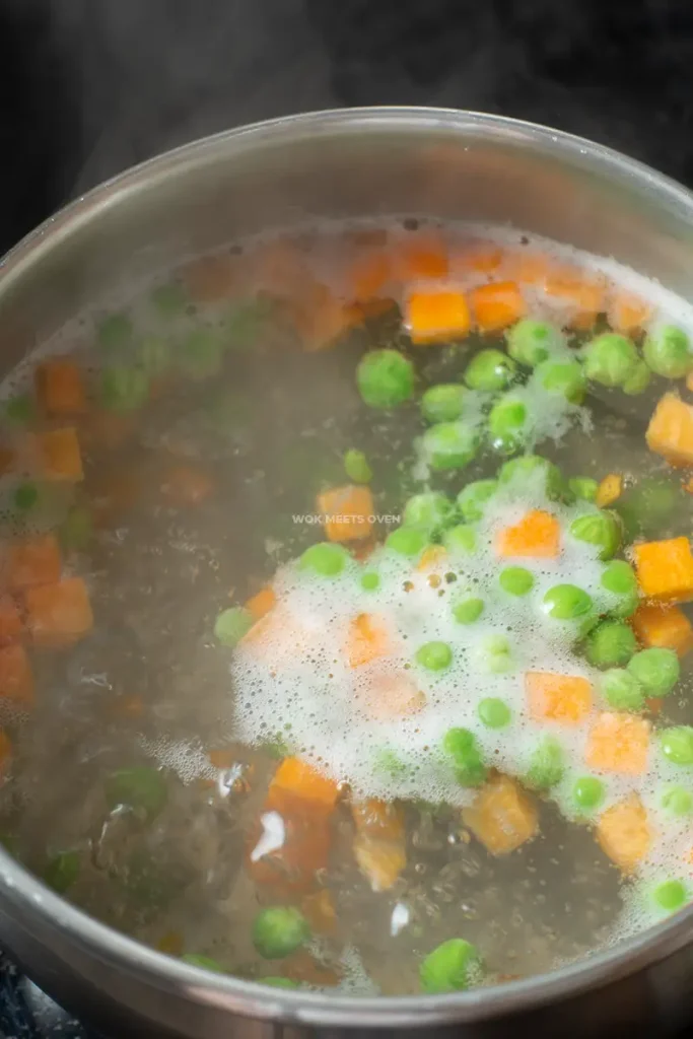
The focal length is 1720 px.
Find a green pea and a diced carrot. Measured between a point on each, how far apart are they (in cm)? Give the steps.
Green pea: pixel (449, 967), depth ≈ 23.7 cm
Diced carrot: pixel (502, 816), depth ≈ 25.4 cm
Offset across the image ≈ 2.0 cm
Depth offset = 25.4 − 23.7 = 1.7 cm
Distance = √(offset across the image² + depth offset²) = √(2.0² + 1.7²) = 2.6 cm
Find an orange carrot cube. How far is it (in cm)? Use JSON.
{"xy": [58, 612], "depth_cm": 27.2}
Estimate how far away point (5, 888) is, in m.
0.217
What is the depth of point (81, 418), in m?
0.294
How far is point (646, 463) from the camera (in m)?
0.292
